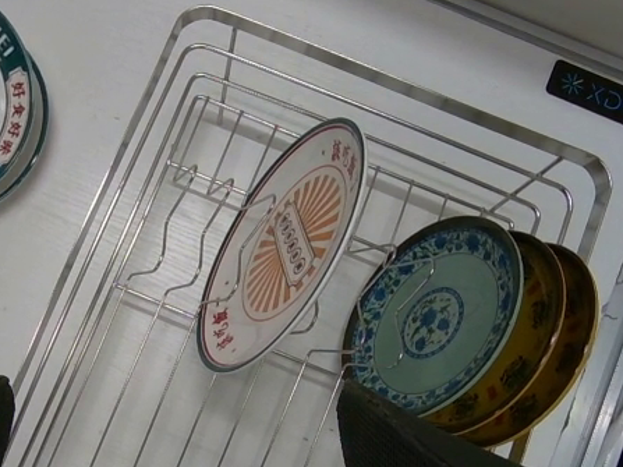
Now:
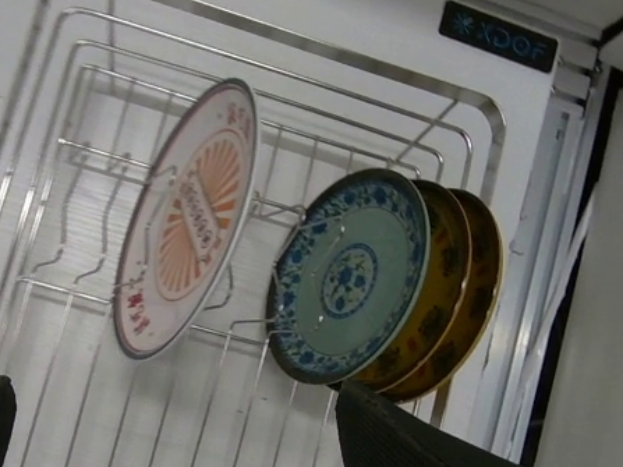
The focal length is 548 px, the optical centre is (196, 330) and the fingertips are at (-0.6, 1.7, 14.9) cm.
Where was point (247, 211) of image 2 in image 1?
[345, 243]
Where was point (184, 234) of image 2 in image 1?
[276, 260]
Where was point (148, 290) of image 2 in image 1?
[234, 309]
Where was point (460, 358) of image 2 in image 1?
[542, 413]
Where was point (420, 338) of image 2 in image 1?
[501, 386]
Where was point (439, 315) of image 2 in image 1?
[524, 366]
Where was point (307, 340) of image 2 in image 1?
[382, 377]
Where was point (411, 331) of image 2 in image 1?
[493, 379]
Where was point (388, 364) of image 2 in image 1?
[464, 409]
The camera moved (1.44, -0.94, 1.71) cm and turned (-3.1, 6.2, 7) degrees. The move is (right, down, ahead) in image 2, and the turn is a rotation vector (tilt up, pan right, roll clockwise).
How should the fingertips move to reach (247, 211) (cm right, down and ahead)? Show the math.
In image 1: (345, 243)
Lens distortion: small
Corrected for the turn = (345, 243) rotated by (3.1, -6.2, -7) degrees = (271, 201)
Shift in x = 271 - 247 = 24 px
Pixels from centre = 271 - 196 = 75 px
Depth = (focal length · move right - pixels from centre · move ahead) / shift = (548 · 1.44 - 75 · 1.71) / 24 = (789.12 - 128.25) / 24 = 660.87 / 24 = 27.5 cm
Right of the camera = (x - centre x) · depth / focal length = (247 - 196) · 27.5 / 548 = 2.6 cm
Down from the camera = (y - centre y) · depth / focal length = (211 - 330) · 27.5 / 548 = -6.0 cm
From the fingertips = (right, down, depth) - fingertips = (2.6, -6.0, 27.5) - (-0.6, 1.7, 14.9) = (3.2, -7.7, 12.6) cm
Between the fingers? no
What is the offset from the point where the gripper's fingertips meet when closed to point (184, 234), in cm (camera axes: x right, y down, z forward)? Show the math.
In image 1: (276, 260)
Lens distortion: small
Corrected for the turn = (276, 260) rotated by (3.1, -6.2, -7) degrees = (206, 225)
Shift in x = 206 - 184 = 22 px
Pixels from centre = 206 - 196 = 10 px
Depth = (focal length · move right - pixels from centre · move ahead) / shift = (548 · 1.44 - 10 · 1.71) / 22 = (789.12 - 17.1) / 22 = 772.02 / 22 = 35.1 cm
Right of the camera = (x - centre x) · depth / focal length = (184 - 196) · 35.1 / 548 = -0.8 cm
Down from the camera = (y - centre y) · depth / focal length = (234 - 330) · 35.1 / 548 = -6.1 cm
From the fingertips = (right, down, depth) - fingertips = (-0.8, -6.1, 35.1) - (-0.6, 1.7, 14.9) = (-0.2, -7.8, 20.2) cm
Between the fingers? no
